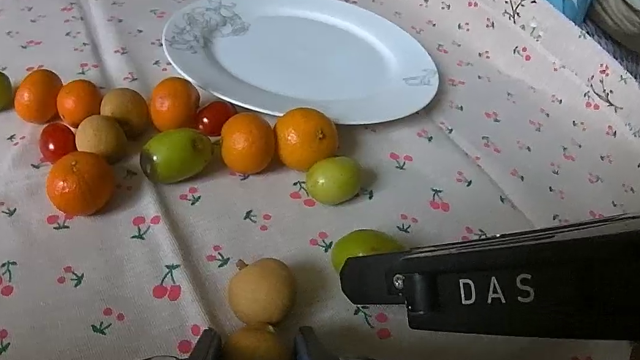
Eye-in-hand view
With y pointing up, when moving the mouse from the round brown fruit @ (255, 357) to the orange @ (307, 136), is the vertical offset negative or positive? Positive.
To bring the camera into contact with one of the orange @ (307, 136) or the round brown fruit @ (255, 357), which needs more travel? The orange.
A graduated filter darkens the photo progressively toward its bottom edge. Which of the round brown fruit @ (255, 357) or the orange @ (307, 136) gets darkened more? The round brown fruit.
